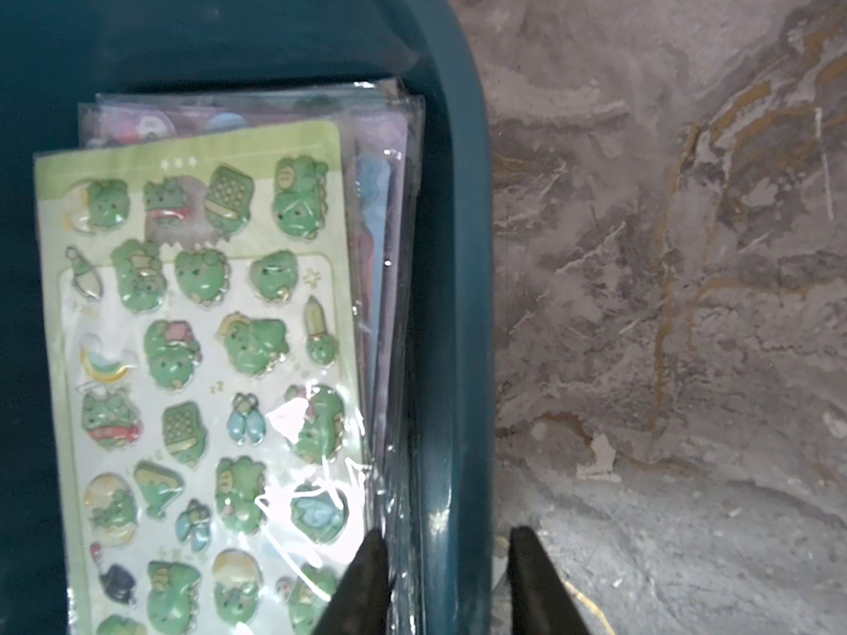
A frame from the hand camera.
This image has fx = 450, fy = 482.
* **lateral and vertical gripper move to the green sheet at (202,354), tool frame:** 6.8 cm left; 2.2 cm up
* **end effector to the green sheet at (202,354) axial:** 3.8 cm
